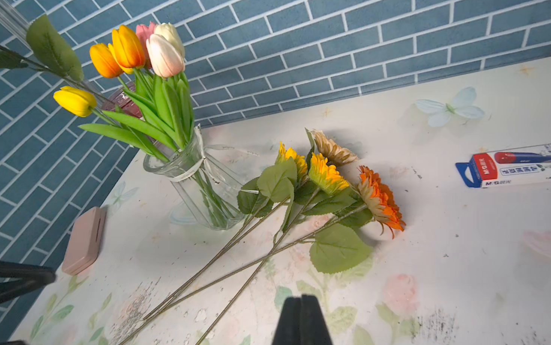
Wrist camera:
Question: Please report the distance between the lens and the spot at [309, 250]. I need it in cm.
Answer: 39.8 centimetres

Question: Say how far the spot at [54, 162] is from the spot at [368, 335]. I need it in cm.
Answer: 84.7 centimetres

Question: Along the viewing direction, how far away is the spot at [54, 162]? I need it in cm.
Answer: 73.0 centimetres

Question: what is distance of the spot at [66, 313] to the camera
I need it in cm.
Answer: 57.1 centimetres

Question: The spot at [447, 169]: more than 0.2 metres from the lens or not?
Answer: Yes

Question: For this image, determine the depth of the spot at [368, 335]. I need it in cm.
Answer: 31.5 centimetres

